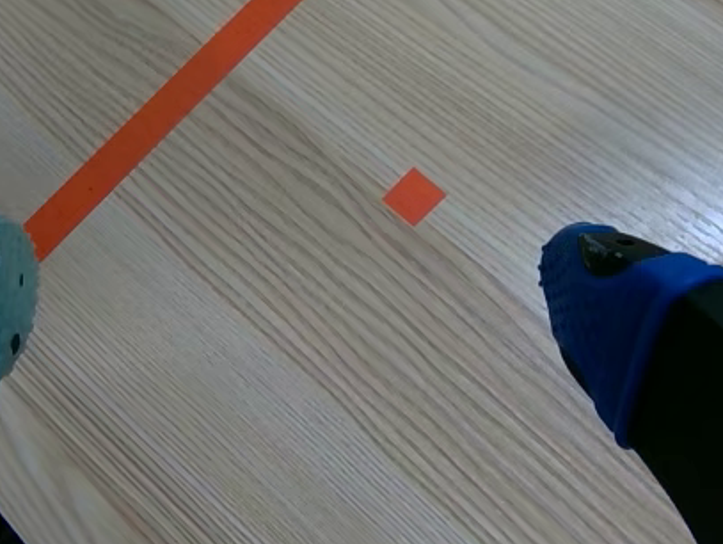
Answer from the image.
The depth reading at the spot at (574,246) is 10.6 centimetres.
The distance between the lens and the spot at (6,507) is 28.1 centimetres.
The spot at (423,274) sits 28.8 centimetres from the camera.
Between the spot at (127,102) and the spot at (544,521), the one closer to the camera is the spot at (544,521).
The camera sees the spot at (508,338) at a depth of 27.9 centimetres.
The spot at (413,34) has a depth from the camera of 31.5 centimetres.
